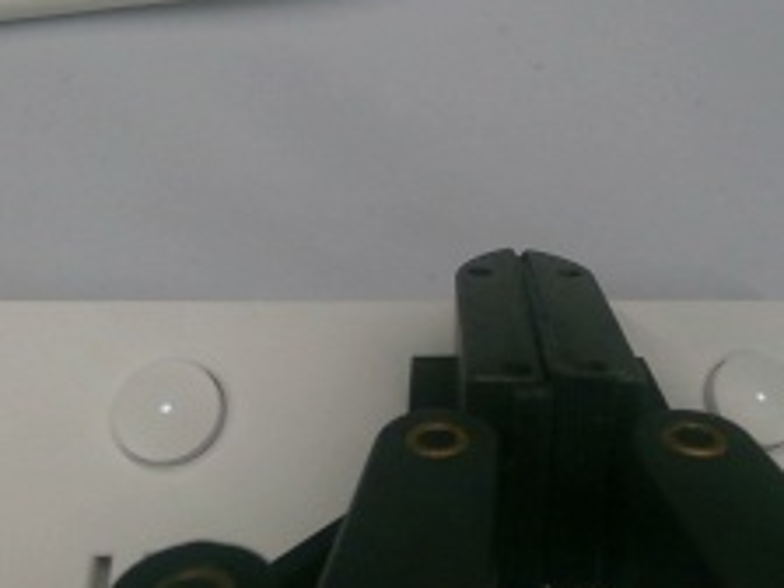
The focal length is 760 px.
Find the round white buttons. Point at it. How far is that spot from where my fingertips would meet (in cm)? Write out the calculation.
Where the fingertips would meet: at (493, 313), depth ≈ 11.2 cm
Round white buttons: at (169, 414), depth ≈ 10.3 cm
Ahead = object depth - fingertip depth = 10.3 - 11.2 = -0.9 cm
Right of the fingertips ≈ -4.5 cm
Down from the fingertips ≈ 1.3 cm
Straight-line distance = sqrt(ahead^2 + right^2 + down^2) = sqrt((-0.9)^2 + (-4.5)^2 + 1.3^2) = 4.8 cm
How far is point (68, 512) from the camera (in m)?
0.098
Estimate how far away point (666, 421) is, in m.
0.073
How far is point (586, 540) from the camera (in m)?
0.078
